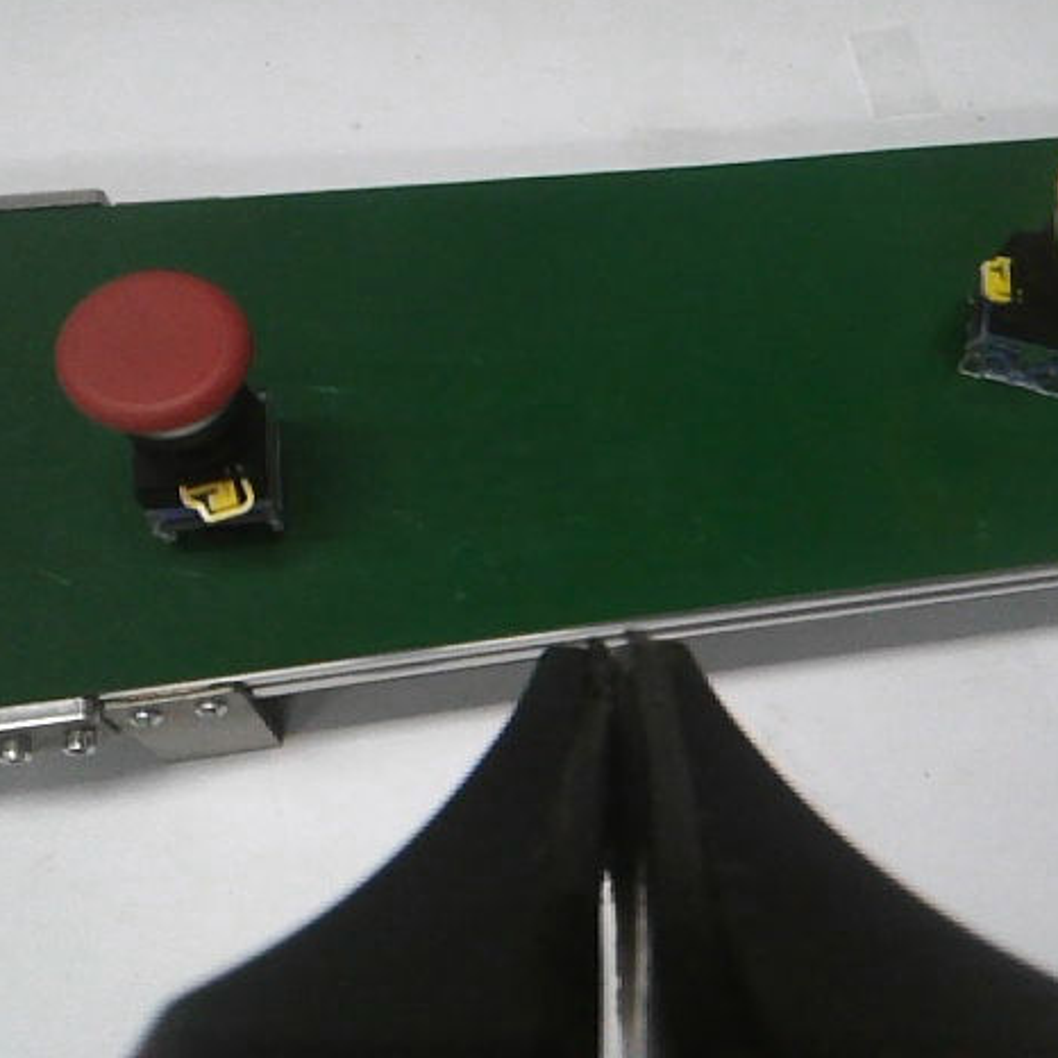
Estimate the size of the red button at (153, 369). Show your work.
Physical span ≈ 3.6 cm
Edge pixels: (153, 271), (153, 432)
Span in the image = 432 - 271 = 161 px
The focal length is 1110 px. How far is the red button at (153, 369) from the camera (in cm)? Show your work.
Distance = focal length × physical span / span in the image = 1110 × 3.6 / 161 = 24.8 cm
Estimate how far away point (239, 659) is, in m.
0.28
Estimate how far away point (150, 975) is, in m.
0.31
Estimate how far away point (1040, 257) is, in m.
0.30
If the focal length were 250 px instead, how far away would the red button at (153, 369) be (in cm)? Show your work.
Distance = focal length × physical span / span in the image = 250 × 3.6 / 161 = 5.6 cm
